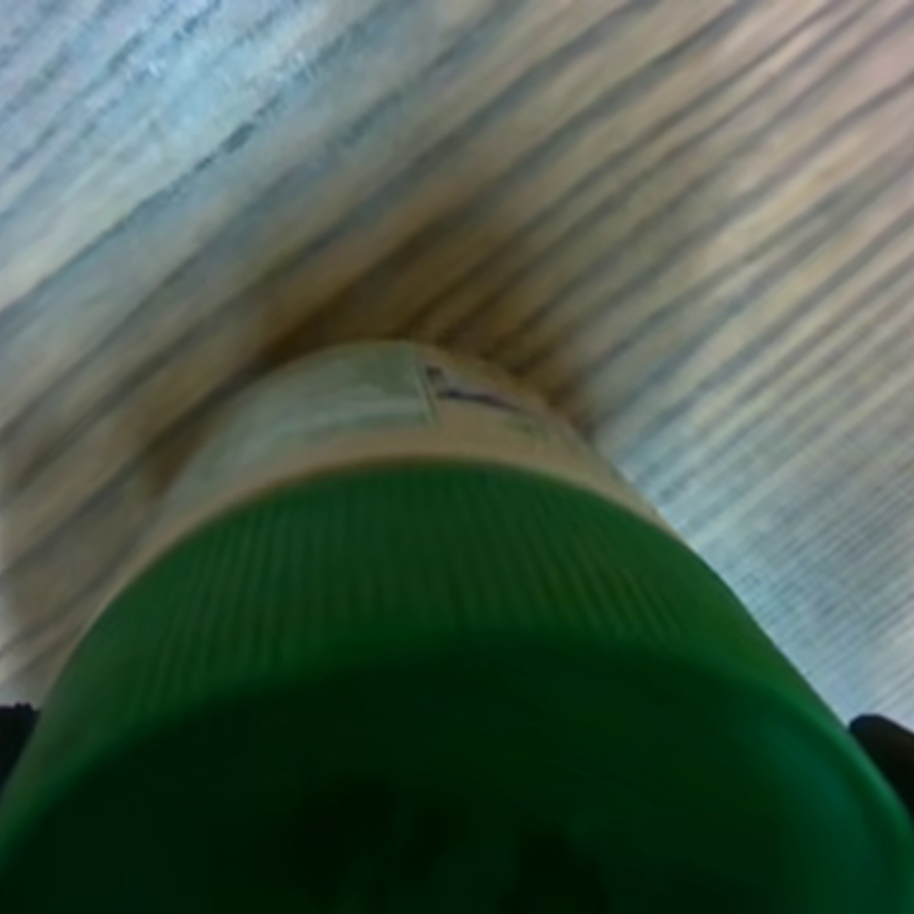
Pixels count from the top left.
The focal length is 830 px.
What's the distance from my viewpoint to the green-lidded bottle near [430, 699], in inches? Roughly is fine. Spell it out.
two inches
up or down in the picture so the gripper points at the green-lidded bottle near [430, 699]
up
